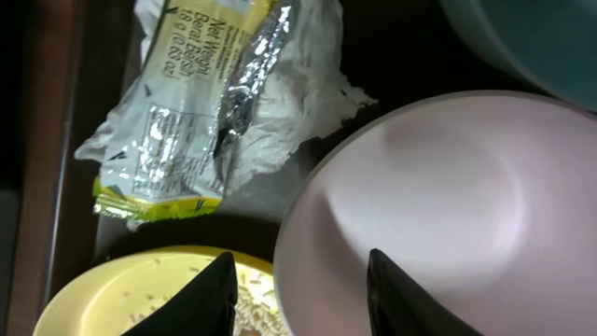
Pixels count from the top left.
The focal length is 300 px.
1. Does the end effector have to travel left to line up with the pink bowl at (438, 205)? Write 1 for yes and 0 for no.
0
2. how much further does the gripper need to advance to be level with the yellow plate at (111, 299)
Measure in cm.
4.7
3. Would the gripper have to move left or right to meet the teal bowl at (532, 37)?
right
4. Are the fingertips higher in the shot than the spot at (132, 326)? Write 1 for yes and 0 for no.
1
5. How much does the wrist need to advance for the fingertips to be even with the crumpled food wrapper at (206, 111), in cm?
3.4
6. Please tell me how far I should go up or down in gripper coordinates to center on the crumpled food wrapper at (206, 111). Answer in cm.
up 4.4
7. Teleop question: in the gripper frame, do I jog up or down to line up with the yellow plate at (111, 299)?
down
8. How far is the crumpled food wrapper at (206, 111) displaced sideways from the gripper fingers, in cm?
left 3.2
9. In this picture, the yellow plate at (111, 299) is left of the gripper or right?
left
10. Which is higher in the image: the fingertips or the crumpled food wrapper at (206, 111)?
the crumpled food wrapper at (206, 111)
